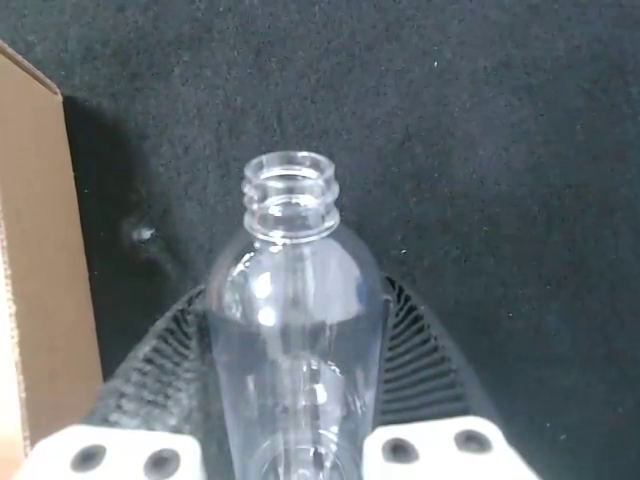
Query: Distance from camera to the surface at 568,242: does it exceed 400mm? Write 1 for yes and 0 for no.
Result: 0
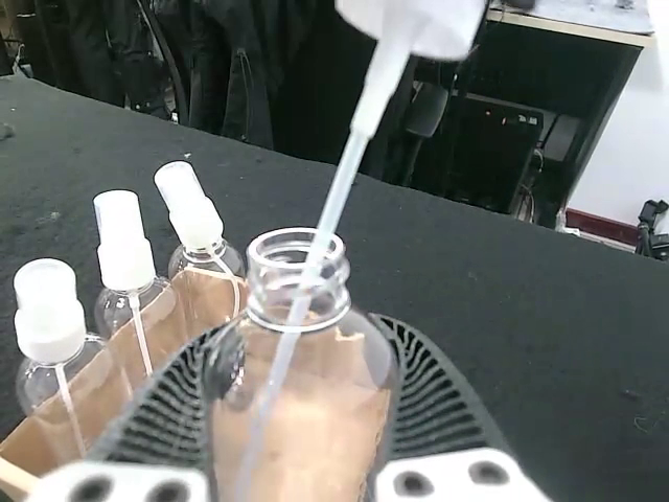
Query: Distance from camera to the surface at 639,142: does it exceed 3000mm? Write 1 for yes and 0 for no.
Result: 0
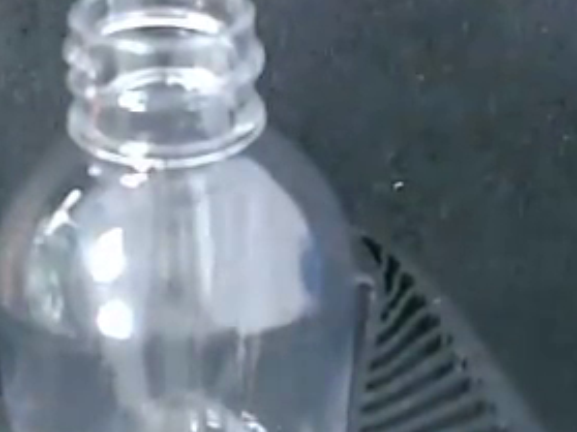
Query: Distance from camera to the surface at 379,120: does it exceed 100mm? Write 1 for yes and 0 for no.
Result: 1
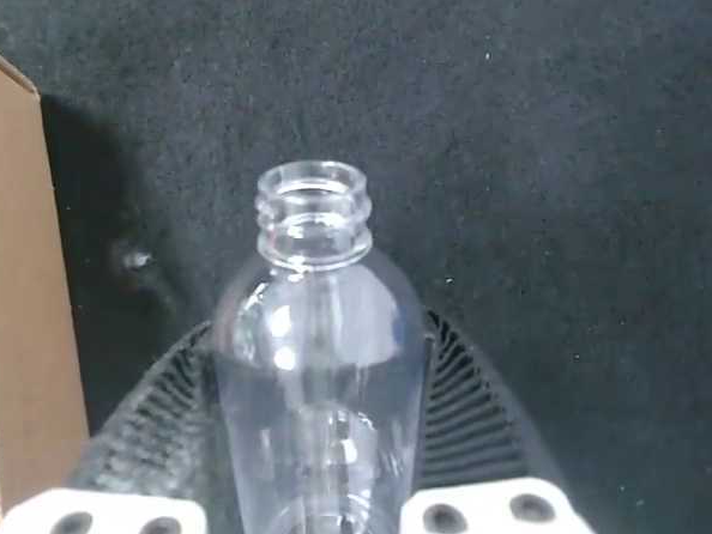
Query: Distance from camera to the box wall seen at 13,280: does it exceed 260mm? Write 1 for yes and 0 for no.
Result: 0
